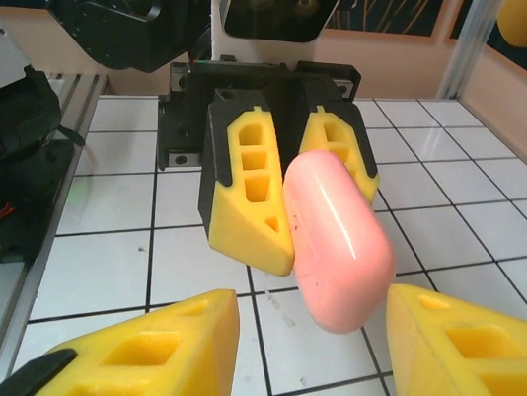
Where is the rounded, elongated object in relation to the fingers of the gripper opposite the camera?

The rounded object is held between the fingers of the opposite gripper.

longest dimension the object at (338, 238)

About 2.3 in

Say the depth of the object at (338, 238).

About 4.5 in

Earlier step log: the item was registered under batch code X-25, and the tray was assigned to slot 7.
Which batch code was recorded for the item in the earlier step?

The recorded batch code was X-25.

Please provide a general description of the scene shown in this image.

Another robotic gripper with yellow and black fingers is holding a rounded object above a surface marked with a grid of dark lines. In the foreground, the yellow fingers of the camera's own gripper extend into view from the lower edge. Dark mechanical parts are visible at the upper left.

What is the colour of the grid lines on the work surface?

The grid lines on the work surface are black.

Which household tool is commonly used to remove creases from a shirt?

A clothes iron.

